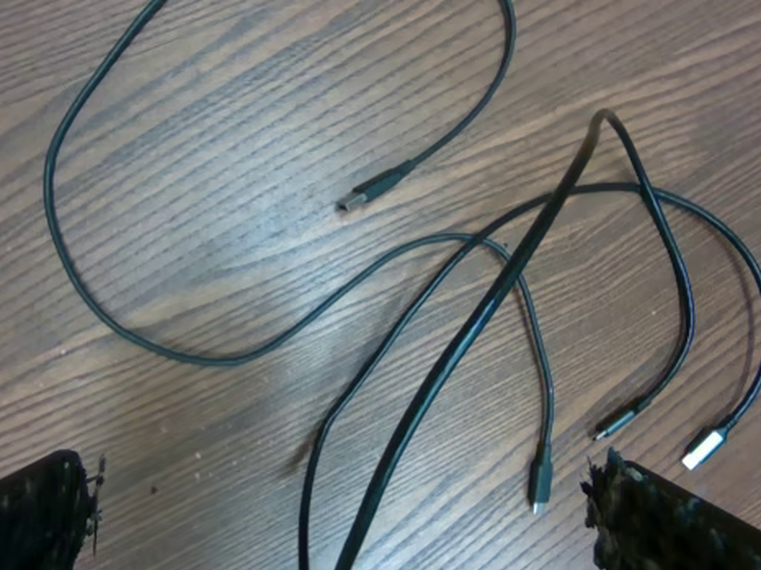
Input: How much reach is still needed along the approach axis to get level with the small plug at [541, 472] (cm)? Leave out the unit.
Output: 16.2
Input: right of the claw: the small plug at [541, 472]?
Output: yes
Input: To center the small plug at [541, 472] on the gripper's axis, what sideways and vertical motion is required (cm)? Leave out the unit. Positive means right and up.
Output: (11.3, -15.8)
